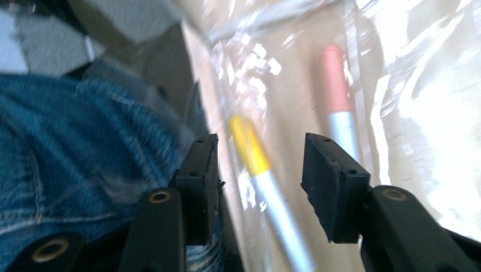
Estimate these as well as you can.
<question>Please report the distance between the lens and the yellow cap at (246,138). Answer in mm. Reply in plain English.</question>
<answer>Estimated at 182 millimetres.</answer>
<question>Would you mind estimating how wide the yellow cap at (246,138) is in mm? Reply in plain English.</question>
<answer>Around 17 millimetres, I'd say.</answer>
<question>What would a ruler say the yellow cap at (246,138) is, lengthwise in mm? Reply in plain English.</question>
<answer>About 47 millimetres.</answer>
